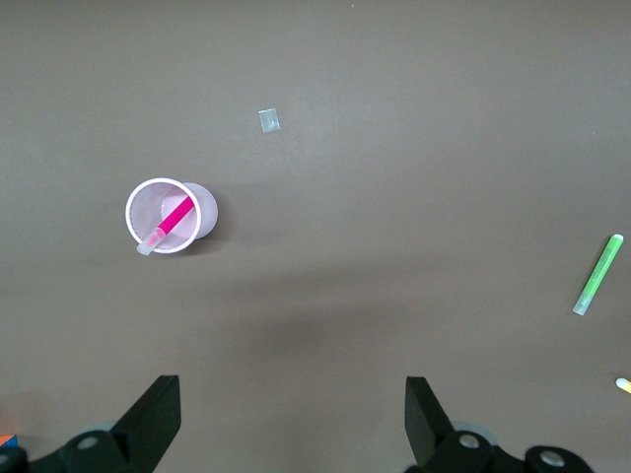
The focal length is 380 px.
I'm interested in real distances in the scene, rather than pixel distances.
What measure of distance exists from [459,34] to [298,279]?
40.6 cm

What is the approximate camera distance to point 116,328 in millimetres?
575

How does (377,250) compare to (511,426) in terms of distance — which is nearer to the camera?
(377,250)

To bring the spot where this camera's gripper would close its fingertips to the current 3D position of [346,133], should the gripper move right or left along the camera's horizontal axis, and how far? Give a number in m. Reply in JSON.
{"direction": "right", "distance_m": 0.049}

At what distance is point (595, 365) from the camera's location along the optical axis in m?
0.593

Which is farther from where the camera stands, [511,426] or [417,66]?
[511,426]

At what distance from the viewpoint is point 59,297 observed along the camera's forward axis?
1.858 ft

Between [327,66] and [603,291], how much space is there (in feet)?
1.730

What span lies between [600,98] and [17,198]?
83.8 cm

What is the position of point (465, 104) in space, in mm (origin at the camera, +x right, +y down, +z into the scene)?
(205, -189, 529)

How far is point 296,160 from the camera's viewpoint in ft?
1.768

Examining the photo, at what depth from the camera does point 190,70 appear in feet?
1.698

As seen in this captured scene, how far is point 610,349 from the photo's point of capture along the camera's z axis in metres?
0.589

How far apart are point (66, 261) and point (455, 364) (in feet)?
1.986

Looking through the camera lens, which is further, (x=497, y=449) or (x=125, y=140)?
(x=125, y=140)

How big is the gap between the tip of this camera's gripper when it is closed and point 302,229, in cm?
39.8

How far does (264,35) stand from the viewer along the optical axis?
512mm

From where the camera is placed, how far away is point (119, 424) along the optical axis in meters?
0.117

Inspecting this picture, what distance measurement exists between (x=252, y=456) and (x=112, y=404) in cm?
23.6

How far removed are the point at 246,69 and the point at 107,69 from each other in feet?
0.621

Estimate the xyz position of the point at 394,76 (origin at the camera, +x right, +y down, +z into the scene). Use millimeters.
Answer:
(105, -226, 522)

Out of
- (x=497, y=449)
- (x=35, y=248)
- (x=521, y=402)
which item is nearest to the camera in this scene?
(x=497, y=449)

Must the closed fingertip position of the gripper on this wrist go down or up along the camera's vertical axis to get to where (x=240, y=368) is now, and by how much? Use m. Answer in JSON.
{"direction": "down", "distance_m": 0.134}

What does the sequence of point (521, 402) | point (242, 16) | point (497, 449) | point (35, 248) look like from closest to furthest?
point (497, 449) < point (242, 16) < point (35, 248) < point (521, 402)

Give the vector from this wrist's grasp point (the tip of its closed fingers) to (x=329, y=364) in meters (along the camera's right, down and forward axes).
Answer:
(0.028, 0.128, 0.423)

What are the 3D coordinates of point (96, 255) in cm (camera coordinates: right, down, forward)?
(-32.7, 2.2, 55.7)

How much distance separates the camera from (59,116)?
0.525m
